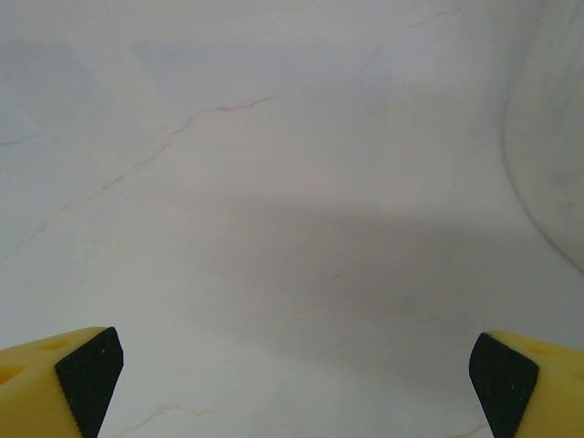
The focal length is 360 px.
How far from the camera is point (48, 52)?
36.7cm

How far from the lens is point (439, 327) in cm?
18.0

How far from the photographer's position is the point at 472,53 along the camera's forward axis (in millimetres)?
259

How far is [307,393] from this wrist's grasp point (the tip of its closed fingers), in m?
0.099

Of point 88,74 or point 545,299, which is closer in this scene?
point 545,299

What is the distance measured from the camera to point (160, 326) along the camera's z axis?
0.208 m

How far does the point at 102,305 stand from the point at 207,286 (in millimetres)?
69

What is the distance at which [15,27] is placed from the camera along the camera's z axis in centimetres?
40.2

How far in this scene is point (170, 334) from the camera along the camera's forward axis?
0.204 meters

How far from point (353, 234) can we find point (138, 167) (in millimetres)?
169

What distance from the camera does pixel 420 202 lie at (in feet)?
0.698

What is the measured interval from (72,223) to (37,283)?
0.046 metres

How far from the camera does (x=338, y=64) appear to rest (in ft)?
0.914

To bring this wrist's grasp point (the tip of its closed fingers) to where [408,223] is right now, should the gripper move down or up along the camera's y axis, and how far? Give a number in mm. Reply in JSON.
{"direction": "up", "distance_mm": 31}

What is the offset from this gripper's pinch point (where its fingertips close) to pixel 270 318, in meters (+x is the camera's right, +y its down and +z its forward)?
(-0.012, 0.021, 0.104)

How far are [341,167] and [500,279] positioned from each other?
112 millimetres

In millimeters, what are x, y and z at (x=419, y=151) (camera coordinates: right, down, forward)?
(83, -44, 229)

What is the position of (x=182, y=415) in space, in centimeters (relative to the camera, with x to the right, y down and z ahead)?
(-5.5, 10.1, 18.3)

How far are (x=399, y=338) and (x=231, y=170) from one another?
0.499 ft

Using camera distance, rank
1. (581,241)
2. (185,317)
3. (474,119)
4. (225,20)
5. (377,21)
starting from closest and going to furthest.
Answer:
(581,241)
(185,317)
(474,119)
(377,21)
(225,20)

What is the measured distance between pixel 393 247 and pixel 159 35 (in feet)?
0.992

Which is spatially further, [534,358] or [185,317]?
[185,317]

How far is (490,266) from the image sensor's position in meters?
0.188

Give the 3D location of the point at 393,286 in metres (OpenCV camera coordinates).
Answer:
(0.056, 0.037, 0.193)

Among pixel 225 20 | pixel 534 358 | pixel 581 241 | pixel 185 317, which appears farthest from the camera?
pixel 225 20

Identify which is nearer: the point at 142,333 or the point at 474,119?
the point at 142,333

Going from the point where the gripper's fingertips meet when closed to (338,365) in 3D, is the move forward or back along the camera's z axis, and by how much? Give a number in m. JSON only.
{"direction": "forward", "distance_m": 0.087}
